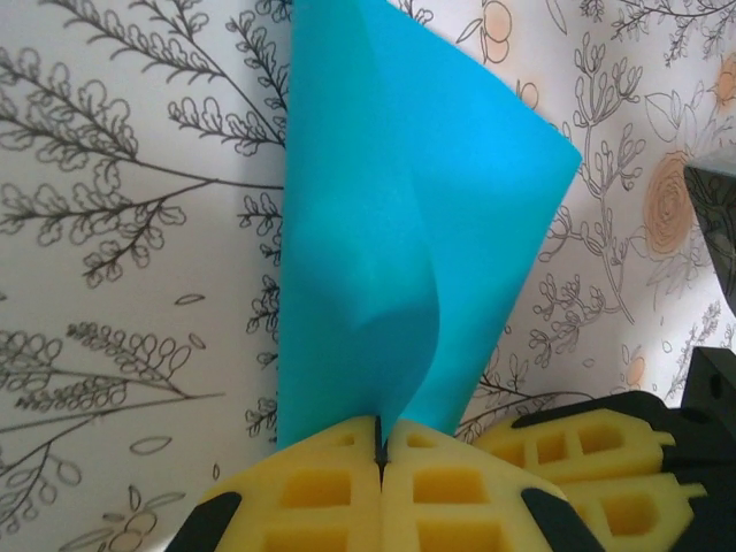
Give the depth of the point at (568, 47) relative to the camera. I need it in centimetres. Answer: 12.1 cm
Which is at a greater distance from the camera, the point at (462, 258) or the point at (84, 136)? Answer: the point at (462, 258)
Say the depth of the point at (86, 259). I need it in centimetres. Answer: 7.0 cm
